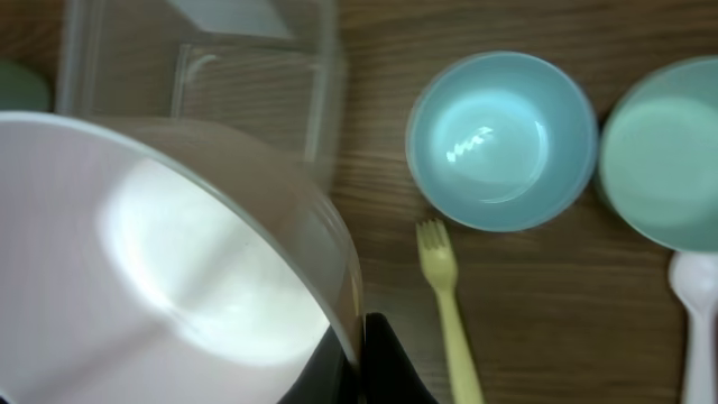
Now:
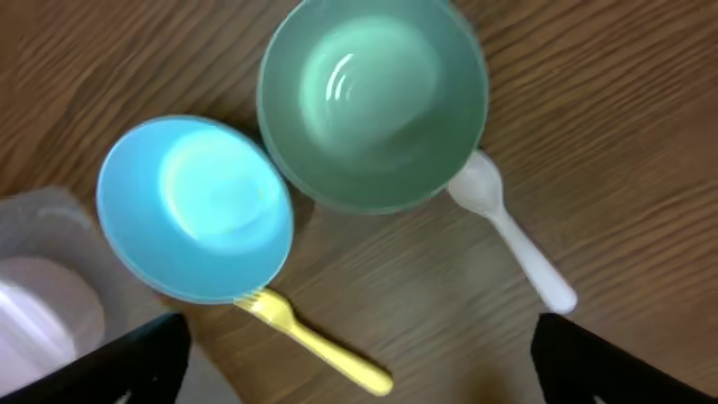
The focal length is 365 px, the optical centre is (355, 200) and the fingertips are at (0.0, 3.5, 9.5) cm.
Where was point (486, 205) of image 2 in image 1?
[695, 302]
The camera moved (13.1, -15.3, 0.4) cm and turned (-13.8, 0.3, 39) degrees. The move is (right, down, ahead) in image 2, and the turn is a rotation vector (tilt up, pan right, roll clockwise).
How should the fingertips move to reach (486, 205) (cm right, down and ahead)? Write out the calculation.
Match in image 1: (695, 302)
Lens distortion: small
With the camera's turn undone = (695, 302) rotated by (13.8, -0.3, -39) degrees = (663, -23)
Shift in y = -23 - 205 = -228 px
Pixels from centre = -23 - 200 = -223 px
Depth = (focal length · move down - pixels from centre · move ahead) / shift = (365 · (-15.3) - (-223) · 0.4) / (-228) = (-5584.5 - (-89.2)) / (-228) = -5495.3 / (-228) = 24.1 cm
Right of the camera = (x - centre x) · depth / focal length = (486 - 355) · 24.1 / 365 = 8.6 cm
Down from the camera = (y - centre y) · depth / focal length = (205 - 200) · 24.1 / 365 = 0.3 cm
From the fingertips = (right, down, depth) - fingertips = (8.6, 0.3, 24.1) - (0.0, 3.5, 9.5) = (8.6, -3.2, 14.6) cm
Between the fingers? no
